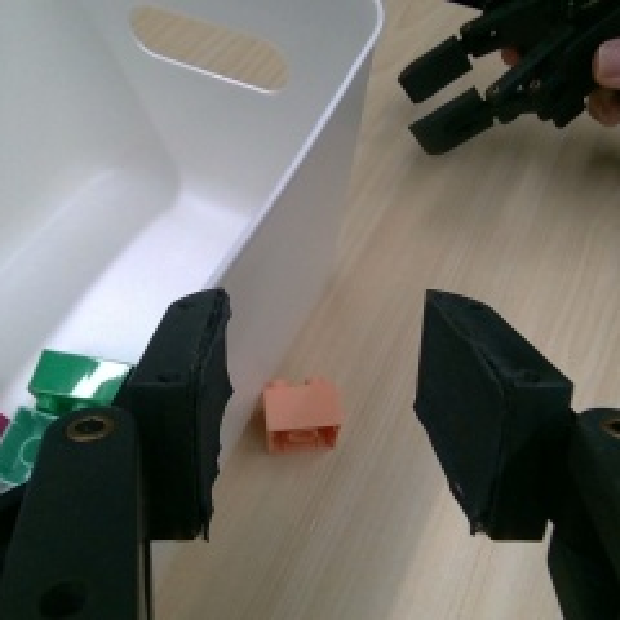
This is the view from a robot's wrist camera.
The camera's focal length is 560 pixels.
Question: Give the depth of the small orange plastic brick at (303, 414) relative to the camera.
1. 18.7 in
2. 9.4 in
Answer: 2. 9.4 in

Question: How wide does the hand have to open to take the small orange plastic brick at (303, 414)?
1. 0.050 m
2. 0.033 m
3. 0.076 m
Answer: 2. 0.033 m

